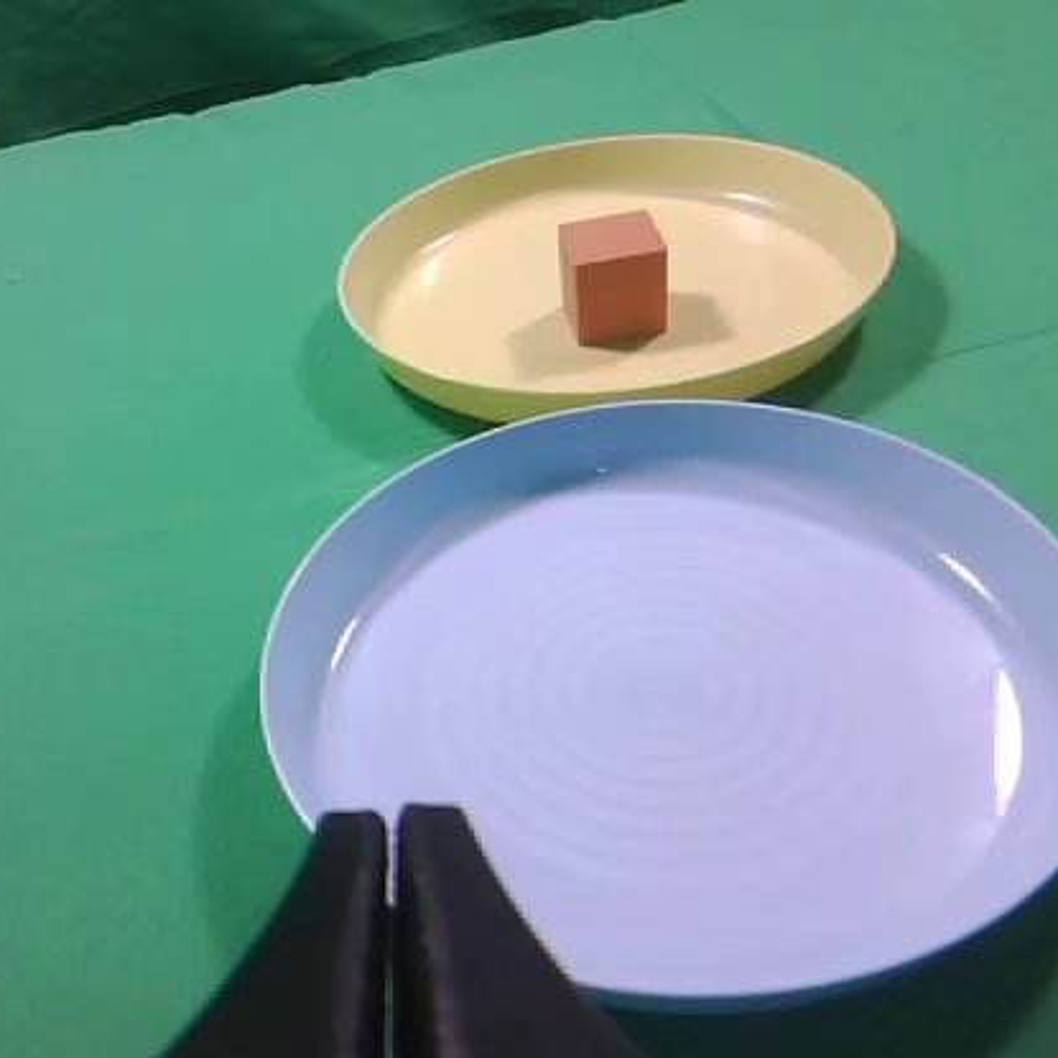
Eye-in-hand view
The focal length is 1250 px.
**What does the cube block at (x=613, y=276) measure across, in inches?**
1.4 in.

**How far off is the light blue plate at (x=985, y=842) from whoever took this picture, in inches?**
10.6 in.

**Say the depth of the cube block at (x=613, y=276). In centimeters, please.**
43.8 cm.

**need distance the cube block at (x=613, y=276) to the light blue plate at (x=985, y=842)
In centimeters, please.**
23.7 cm.

